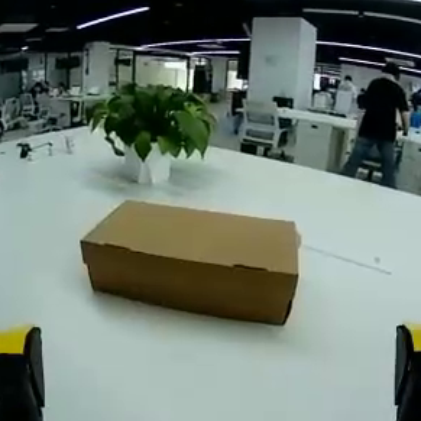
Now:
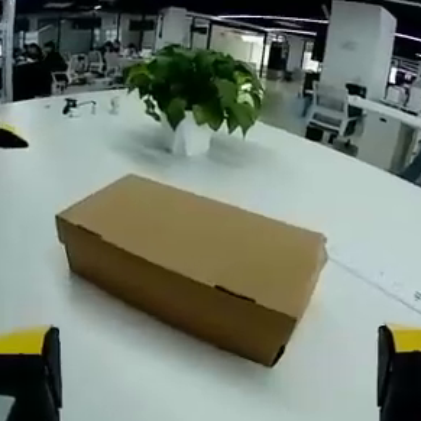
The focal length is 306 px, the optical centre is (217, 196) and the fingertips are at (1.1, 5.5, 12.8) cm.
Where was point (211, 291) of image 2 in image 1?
[231, 270]
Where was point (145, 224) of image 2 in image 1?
[160, 235]
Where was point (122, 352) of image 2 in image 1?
[153, 339]
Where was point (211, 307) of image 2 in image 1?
[230, 284]
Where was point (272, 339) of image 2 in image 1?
[282, 298]
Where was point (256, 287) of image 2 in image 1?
[262, 261]
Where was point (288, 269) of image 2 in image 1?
[279, 247]
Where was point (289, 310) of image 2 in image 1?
[291, 270]
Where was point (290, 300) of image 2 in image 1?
[289, 265]
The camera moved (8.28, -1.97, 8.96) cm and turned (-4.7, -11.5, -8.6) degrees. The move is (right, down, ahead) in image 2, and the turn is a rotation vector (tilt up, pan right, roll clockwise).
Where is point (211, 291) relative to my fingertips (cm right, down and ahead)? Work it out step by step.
Same point in image 1: (231, 270)
Lens distortion: small
Without the rotation = (231, 270) rotated by (4.7, 11.5, 8.6) degrees = (283, 251)
Parallax in x = 283 - 211 = 72 px
Pixels from centre = 283 - 217 = 66 px
Depth = (focal length · move right - pixels from centre · move ahead) / parallax = (306 · 8.28 - 66 · 8.96) / 72 = (2533.68 - 591.36) / 72 = 1942.32 / 72 = 27.0 cm
Right of the camera ≈ -0.5 cm
Down from the camera ≈ 8.6 cm
Offset = (right, down, depth) - fingertips = (-0.5, 8.6, 27.0) - (1.1, 5.5, 12.8) = (-1.6, 3.1, 14.2) cm
Between the fingers? no
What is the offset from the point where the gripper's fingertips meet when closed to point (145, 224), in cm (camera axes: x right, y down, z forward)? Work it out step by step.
Same point in image 1: (160, 235)
Lens distortion: small
Without the rotation = (160, 235) rotated by (4.7, 11.5, 8.6) degrees = (219, 205)
Parallax in x = 219 - 145 = 74 px
Pixels from centre = 219 - 217 = 2 px
Depth = (focal length · move right - pixels from centre · move ahead) / parallax = (306 · 8.28 - 2 · 8.96) / 74 = (2533.68 - 17.92) / 74 = 2515.76 / 74 = 34.0 cm
Right of the camera ≈ -8.2 cm
Down from the camera ≈ 3.2 cm
Offset = (right, down, depth) - fingertips = (-8.2, 3.2, 34.0) - (1.1, 5.5, 12.8) = (-9.3, -2.3, 21.2) cm
Between the fingers? no
